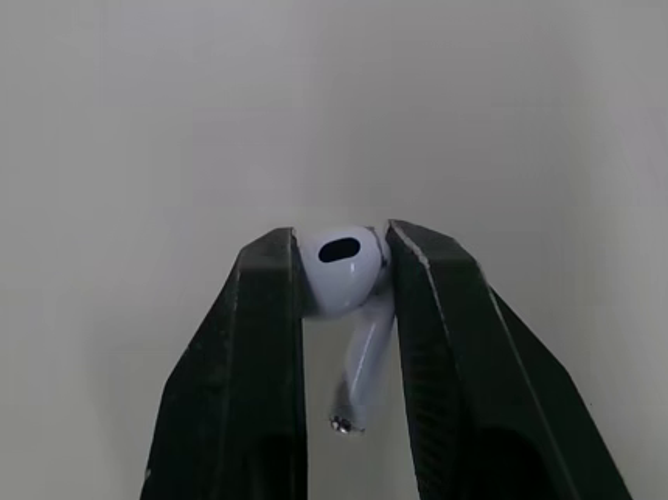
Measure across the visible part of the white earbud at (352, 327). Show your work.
Real span ~ 3.4 cm
Endpoints: (342, 229), (364, 430)
Apparent span = sqrt((364 - 342)**2 + (430 - 229)**2) = 202 px
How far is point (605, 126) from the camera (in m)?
0.116
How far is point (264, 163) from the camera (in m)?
0.114
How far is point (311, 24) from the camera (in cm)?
11.3
